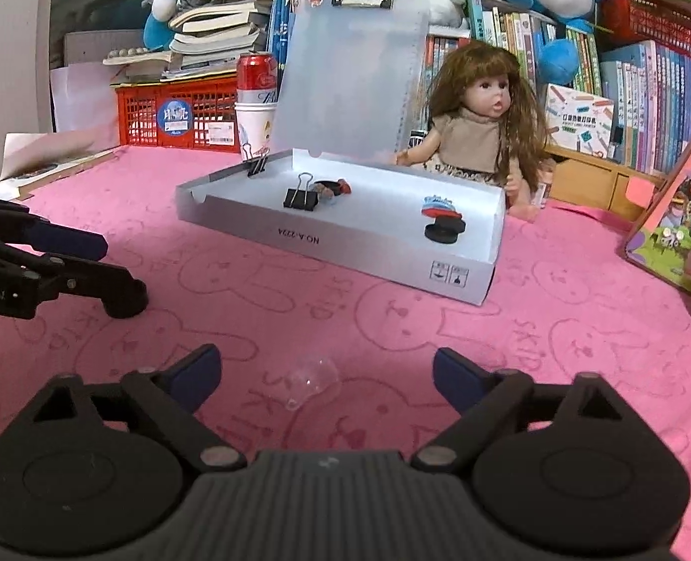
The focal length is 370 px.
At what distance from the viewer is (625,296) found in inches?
11.26

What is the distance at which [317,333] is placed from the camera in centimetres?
22.2

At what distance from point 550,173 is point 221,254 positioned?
449mm

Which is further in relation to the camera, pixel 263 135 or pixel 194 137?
pixel 194 137

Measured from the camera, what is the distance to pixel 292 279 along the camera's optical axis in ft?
0.890

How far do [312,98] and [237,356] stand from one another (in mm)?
470

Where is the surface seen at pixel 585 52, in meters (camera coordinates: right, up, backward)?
(0.409, 0.371, -0.436)

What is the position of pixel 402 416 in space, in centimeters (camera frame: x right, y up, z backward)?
(2.9, -6.7, -17.5)

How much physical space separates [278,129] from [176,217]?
280 millimetres

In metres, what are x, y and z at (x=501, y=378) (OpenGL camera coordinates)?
(0.041, -0.026, -0.090)

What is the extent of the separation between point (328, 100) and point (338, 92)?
21 millimetres

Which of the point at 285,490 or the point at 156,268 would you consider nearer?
the point at 285,490

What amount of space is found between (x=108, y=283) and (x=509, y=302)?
0.274m

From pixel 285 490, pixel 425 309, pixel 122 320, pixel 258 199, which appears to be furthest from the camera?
pixel 258 199

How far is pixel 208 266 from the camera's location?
0.911 ft

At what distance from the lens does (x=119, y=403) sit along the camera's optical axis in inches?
2.91

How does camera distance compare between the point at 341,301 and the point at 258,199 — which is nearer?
the point at 341,301

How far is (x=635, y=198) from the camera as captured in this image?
35.2cm

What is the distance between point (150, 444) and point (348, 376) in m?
0.146

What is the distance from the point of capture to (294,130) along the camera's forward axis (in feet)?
1.803

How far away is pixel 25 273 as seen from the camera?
113 millimetres

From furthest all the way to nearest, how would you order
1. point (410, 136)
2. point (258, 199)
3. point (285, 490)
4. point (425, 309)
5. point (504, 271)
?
1. point (410, 136)
2. point (258, 199)
3. point (504, 271)
4. point (425, 309)
5. point (285, 490)

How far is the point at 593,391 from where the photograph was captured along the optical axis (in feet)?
0.247
